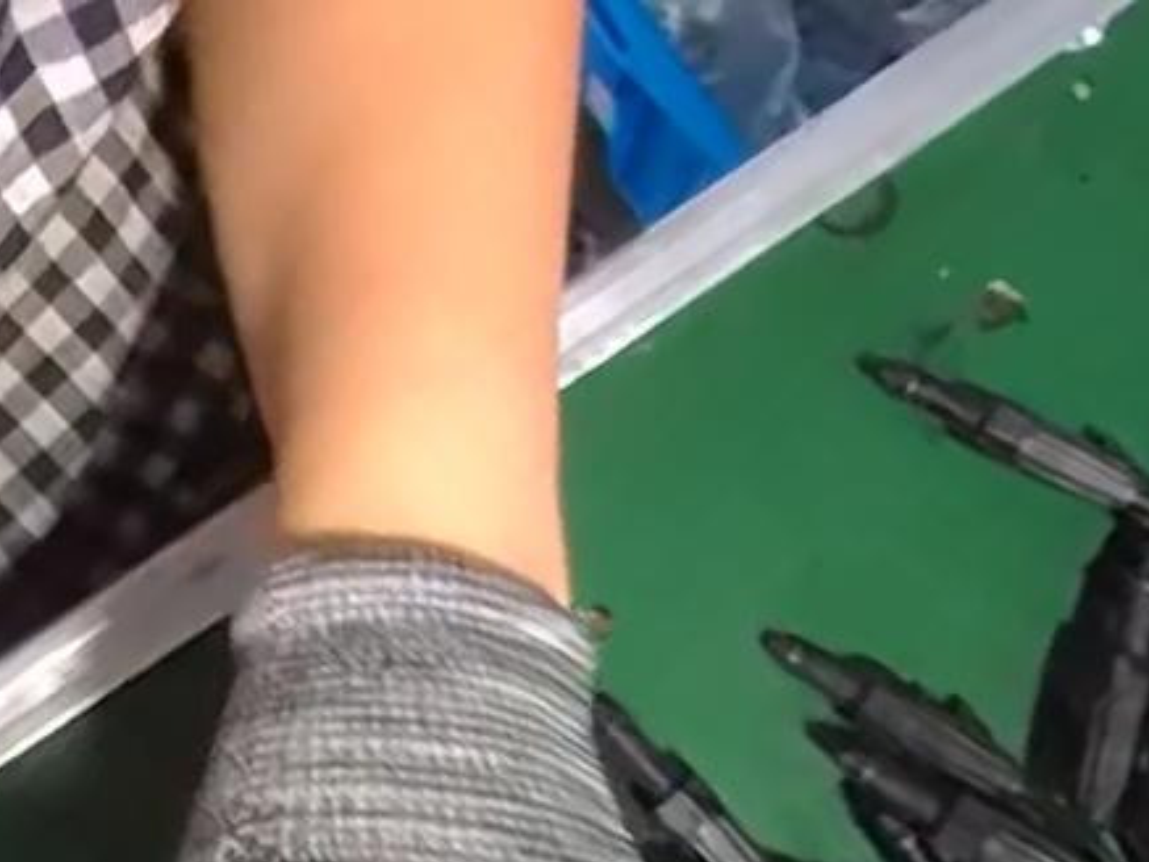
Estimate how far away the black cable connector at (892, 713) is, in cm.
30.1
